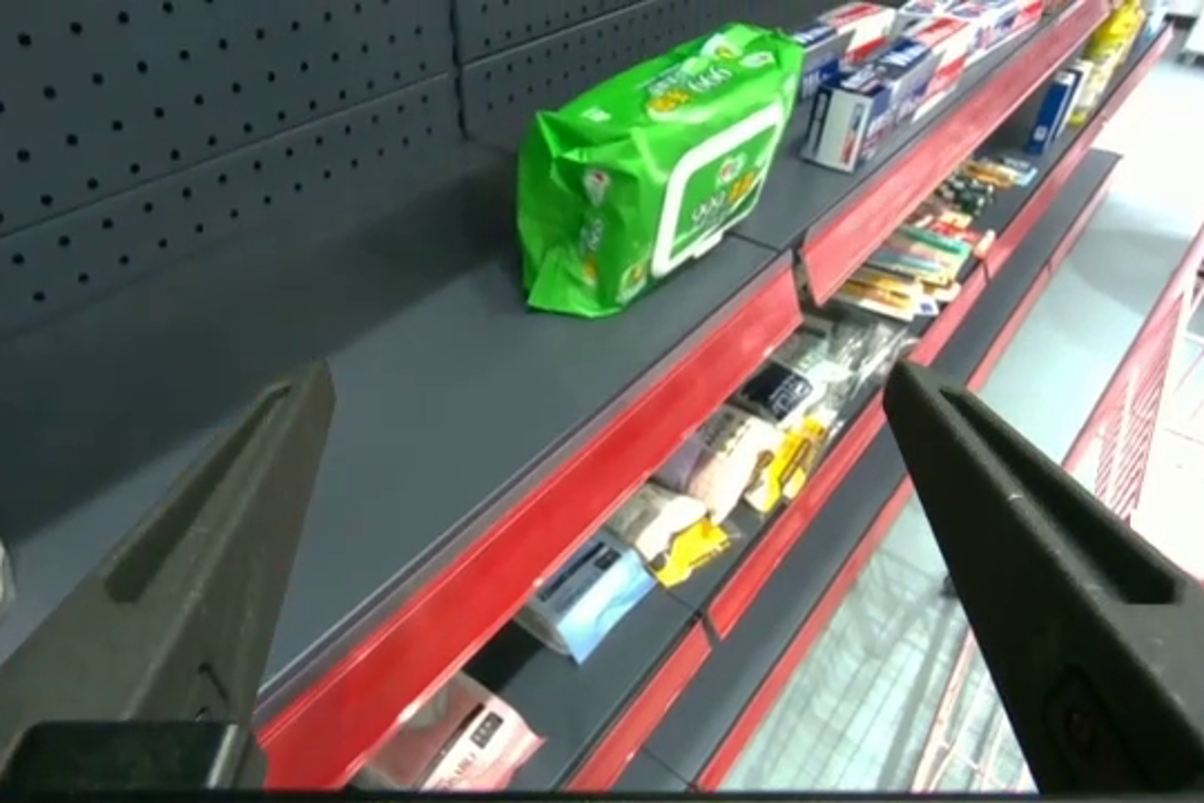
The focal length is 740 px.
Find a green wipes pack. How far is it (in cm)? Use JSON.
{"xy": [645, 159], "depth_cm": 34.9}
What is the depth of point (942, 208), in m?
1.315
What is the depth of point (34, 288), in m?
0.425
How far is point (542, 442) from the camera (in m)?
0.335
